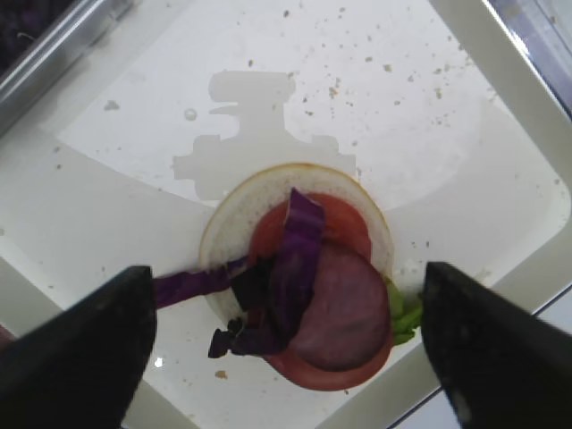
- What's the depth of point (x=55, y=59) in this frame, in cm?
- From where the picture was taken, point (x=55, y=59) is about 16.3 centimeters away.
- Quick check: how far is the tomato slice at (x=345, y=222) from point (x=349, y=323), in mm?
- The real-world distance between the tomato slice at (x=345, y=222) and point (x=349, y=323) is approximately 44 millimeters.
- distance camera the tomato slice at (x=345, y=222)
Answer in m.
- The distance from the camera to the tomato slice at (x=345, y=222) is 0.199 meters.
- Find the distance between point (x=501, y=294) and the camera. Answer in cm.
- The distance between the lens and point (x=501, y=294) is 23.2 centimeters.
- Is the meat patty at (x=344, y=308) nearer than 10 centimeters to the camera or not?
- No
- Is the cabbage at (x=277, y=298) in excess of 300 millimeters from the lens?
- No
